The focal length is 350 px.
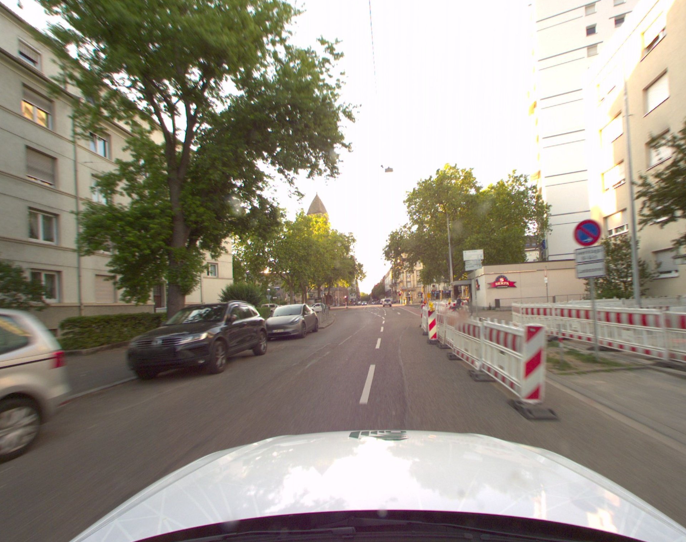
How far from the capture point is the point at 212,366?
26.3 ft

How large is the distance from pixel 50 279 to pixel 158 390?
17754 millimetres

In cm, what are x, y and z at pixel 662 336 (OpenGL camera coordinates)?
(629, -125, -623)

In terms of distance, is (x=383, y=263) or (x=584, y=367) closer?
(x=584, y=367)

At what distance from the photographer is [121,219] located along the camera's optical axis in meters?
14.3

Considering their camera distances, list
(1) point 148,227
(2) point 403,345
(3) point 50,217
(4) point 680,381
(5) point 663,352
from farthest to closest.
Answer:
(3) point 50,217 → (1) point 148,227 → (2) point 403,345 → (5) point 663,352 → (4) point 680,381

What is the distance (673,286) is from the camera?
15.1 m

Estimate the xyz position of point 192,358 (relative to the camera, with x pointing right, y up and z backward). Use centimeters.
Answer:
(-323, -189, -777)

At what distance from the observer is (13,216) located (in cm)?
1808

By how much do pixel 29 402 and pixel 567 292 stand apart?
36.8 m

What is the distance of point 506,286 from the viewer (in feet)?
106

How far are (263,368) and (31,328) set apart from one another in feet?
15.5

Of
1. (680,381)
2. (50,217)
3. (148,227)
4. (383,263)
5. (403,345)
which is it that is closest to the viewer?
(680,381)

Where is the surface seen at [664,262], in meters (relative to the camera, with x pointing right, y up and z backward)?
(15.93, 0.46, -15.92)

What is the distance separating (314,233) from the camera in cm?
7308

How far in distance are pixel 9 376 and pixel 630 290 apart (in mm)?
22146

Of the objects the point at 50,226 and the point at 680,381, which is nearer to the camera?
the point at 680,381

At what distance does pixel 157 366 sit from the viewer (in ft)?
24.8

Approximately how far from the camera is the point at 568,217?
4609 centimetres

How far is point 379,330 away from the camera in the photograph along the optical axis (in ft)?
58.9

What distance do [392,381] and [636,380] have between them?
14.2ft

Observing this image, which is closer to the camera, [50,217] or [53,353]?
[53,353]

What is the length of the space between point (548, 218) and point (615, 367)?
43.6 metres
